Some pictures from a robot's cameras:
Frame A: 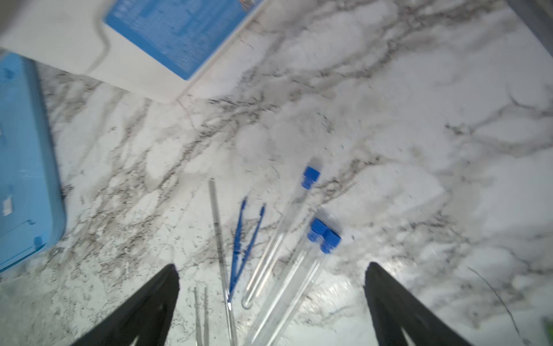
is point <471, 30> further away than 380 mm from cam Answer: no
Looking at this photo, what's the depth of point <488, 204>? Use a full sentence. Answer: Seen from the camera, point <488, 204> lies at a depth of 167 mm.
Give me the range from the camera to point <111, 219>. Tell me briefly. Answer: The picture puts point <111, 219> at a depth of 277 mm.
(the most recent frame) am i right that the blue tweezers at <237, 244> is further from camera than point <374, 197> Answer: yes
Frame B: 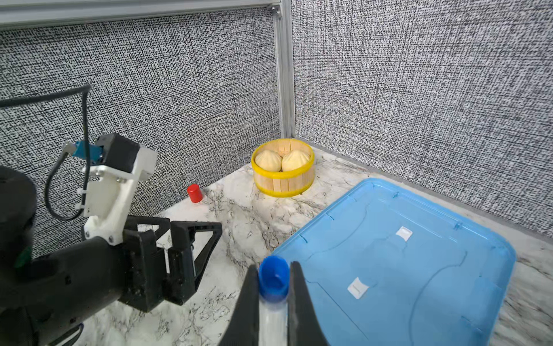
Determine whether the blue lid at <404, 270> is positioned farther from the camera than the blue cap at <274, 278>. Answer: yes
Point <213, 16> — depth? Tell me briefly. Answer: In camera coordinates, point <213, 16> has a depth of 470 mm.
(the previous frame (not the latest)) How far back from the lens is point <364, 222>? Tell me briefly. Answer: The camera sees point <364, 222> at a depth of 192 mm.
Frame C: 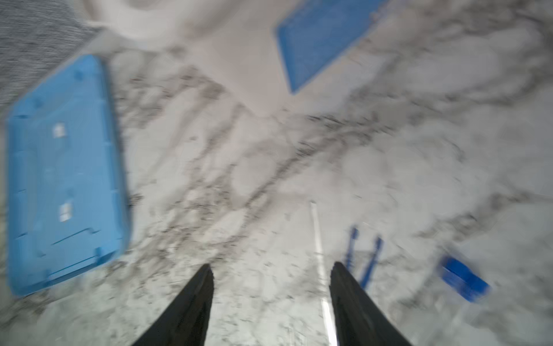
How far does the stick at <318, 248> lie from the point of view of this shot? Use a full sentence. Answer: Relative to the camera, the stick at <318, 248> sits at a depth of 210 mm.
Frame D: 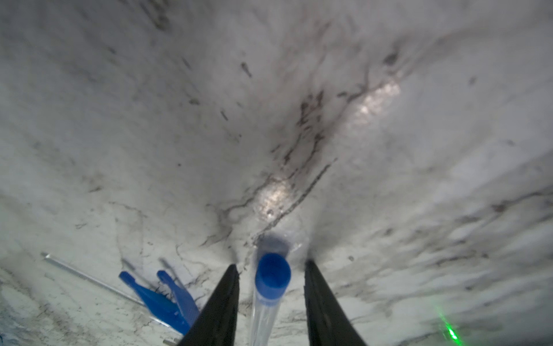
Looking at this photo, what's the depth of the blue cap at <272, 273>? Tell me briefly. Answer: The depth of the blue cap at <272, 273> is 85 mm.
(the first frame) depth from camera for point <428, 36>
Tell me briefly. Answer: Looking through the camera, point <428, 36> is about 187 mm away.
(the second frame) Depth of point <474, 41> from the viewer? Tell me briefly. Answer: Point <474, 41> is at a depth of 326 mm.
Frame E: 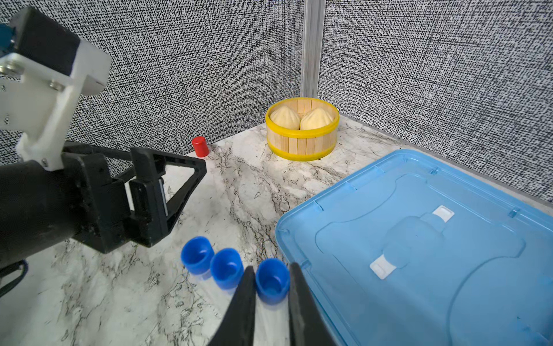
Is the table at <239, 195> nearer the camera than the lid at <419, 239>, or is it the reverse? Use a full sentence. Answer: Looking at the table at <239, 195> and the lid at <419, 239>, the camera sits closer to the lid.
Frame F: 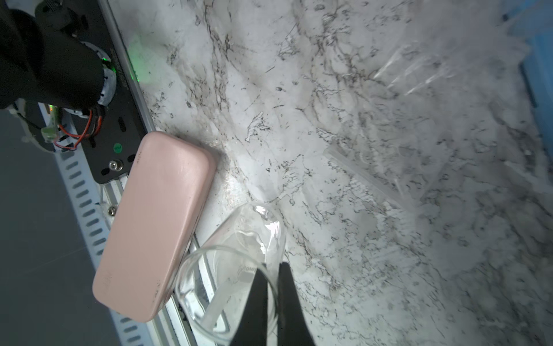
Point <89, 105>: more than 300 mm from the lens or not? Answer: no
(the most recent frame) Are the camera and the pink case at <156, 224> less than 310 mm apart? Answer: yes
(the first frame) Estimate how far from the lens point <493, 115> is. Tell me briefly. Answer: Looking through the camera, point <493, 115> is about 170 mm away.
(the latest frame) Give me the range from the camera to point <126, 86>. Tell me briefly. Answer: The z-distance from the camera to point <126, 86> is 209 mm.
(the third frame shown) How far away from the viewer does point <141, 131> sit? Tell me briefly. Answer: Measured from the camera, point <141, 131> is 302 mm away.
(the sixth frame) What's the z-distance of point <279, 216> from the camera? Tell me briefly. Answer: From the lens, point <279, 216> is about 194 mm away.
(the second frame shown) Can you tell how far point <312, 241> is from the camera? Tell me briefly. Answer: Along the camera's viewing axis, point <312, 241> is 359 mm out.
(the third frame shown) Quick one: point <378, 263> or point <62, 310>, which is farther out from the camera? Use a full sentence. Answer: Looking at point <62, 310> and point <378, 263>, the one further back is point <62, 310>.
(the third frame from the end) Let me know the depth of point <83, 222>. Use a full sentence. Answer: The estimated depth of point <83, 222> from the camera is 91 mm.
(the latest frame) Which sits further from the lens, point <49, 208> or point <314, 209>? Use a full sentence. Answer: Of the pair point <314, 209> and point <49, 208>, the one farther out is point <49, 208>.
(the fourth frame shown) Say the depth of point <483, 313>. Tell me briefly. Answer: The camera's distance to point <483, 313> comes out to 107 mm.
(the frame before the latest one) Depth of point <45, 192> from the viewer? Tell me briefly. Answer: The camera sees point <45, 192> at a depth of 122 mm.
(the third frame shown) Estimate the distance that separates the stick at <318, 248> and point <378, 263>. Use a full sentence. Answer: Measured in 3D, the distance from the stick at <318, 248> to point <378, 263> is 59 mm.
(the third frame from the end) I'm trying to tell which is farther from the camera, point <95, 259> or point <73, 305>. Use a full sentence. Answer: Comparing point <95, 259> with point <73, 305>, the object at greater depth is point <73, 305>.
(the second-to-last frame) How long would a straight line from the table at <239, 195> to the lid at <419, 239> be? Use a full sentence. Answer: The actual distance between the table at <239, 195> and the lid at <419, 239> is close to 275 mm.
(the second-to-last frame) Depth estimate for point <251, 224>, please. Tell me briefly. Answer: The distance between the lens and point <251, 224> is 304 mm.
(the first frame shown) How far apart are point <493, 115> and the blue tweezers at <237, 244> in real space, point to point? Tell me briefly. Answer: Point <493, 115> and the blue tweezers at <237, 244> are 271 mm apart.
